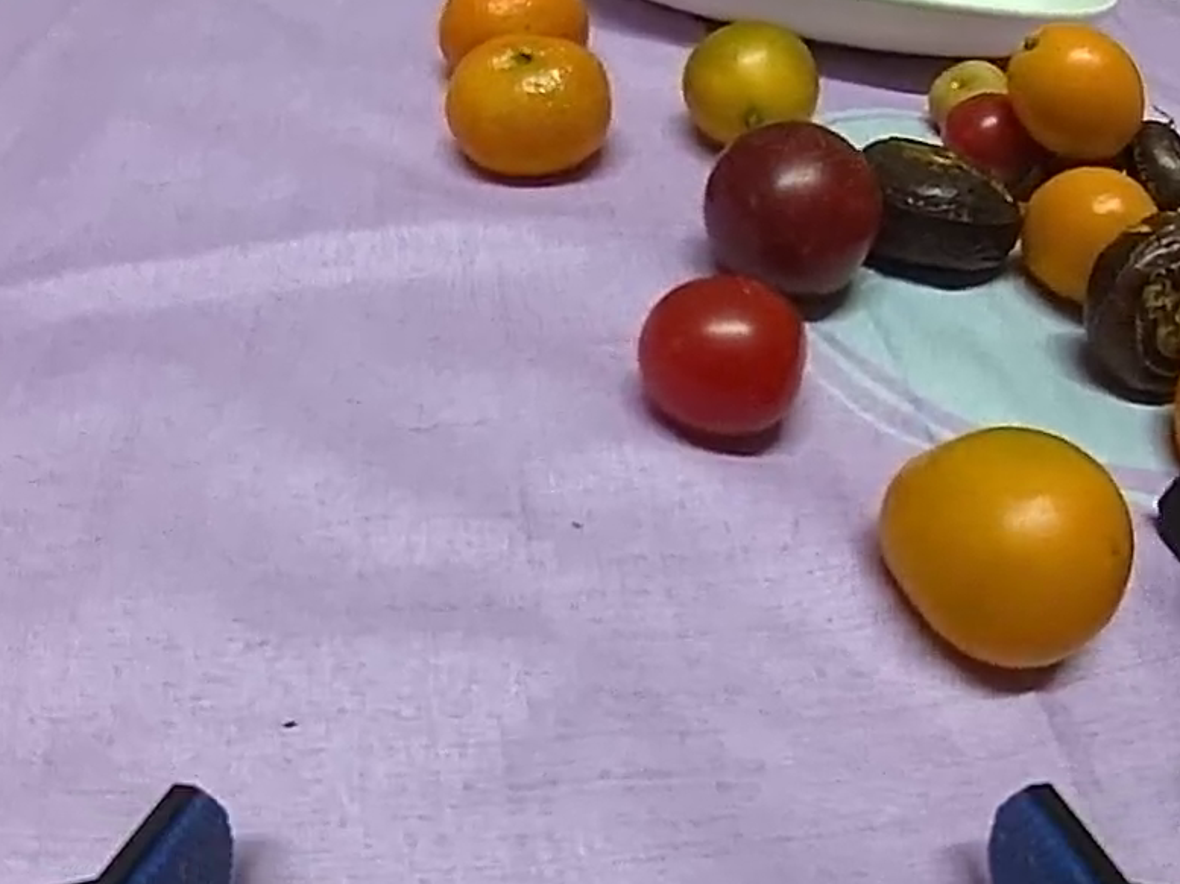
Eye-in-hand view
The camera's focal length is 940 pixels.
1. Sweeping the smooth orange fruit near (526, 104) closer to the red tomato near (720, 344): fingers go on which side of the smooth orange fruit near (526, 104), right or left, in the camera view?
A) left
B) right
A
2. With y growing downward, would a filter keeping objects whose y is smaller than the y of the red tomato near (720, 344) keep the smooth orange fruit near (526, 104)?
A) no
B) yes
B
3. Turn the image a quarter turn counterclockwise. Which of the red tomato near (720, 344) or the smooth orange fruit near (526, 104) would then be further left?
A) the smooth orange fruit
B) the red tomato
A
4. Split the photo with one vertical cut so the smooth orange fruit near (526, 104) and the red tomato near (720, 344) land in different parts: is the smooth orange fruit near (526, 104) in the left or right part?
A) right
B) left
B
